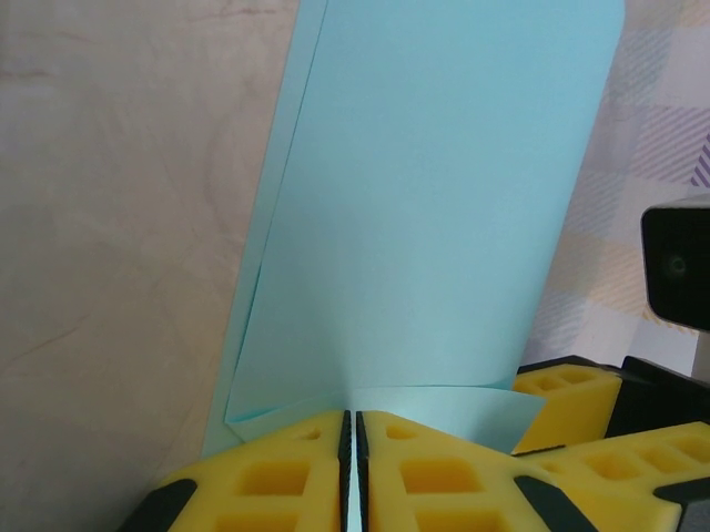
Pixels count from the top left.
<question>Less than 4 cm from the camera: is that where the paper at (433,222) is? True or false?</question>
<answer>False</answer>
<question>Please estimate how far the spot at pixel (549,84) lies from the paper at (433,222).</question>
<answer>5.5 cm</answer>
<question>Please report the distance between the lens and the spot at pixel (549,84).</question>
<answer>11.4 cm</answer>
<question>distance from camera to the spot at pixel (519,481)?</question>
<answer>6.1 cm</answer>
